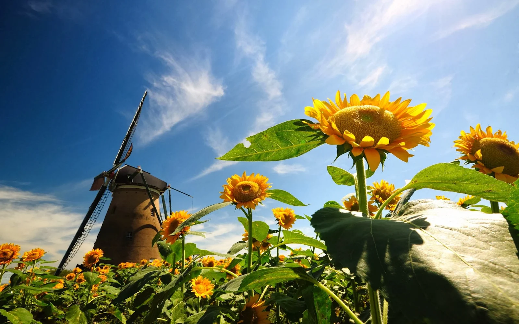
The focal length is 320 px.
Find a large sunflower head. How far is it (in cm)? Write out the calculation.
Location: (372, 125)
Edge pixels: (305, 113), (431, 133)
Apparent span = sqrt((431 - 305)**2 + (133 - 113)**2) = 128 px
Real span ~ 22.0 cm
Depth = focal length * real span / apparent span = 320 * 22.0 / 128 = 55.0 cm
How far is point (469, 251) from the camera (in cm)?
33.8
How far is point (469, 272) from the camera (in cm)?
31.7
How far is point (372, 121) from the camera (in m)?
0.55
